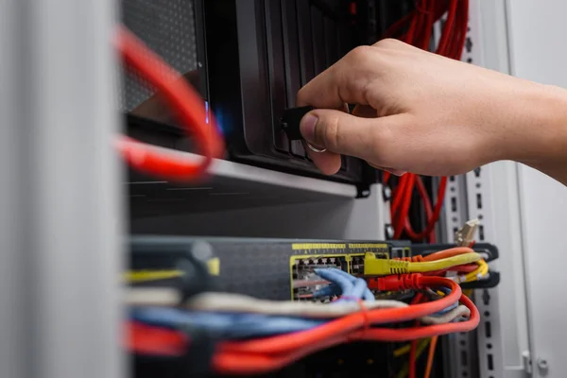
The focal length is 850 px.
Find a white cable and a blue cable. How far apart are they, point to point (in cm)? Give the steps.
White cable: pixel (273, 304), depth ≈ 69.4 cm
Blue cable: pixel (222, 322), depth ≈ 63.5 cm
Offset in the image plane ≈ 3.8 cm
Depth offset = 69.4 - 63.5 = 5.9 cm
Straight-line distance = √(offset in the image plane² + depth offset²) = √(3.8² + 5.9²) = 7.0 cm
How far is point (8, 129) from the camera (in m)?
0.581
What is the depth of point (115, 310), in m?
0.589
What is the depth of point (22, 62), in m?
0.587
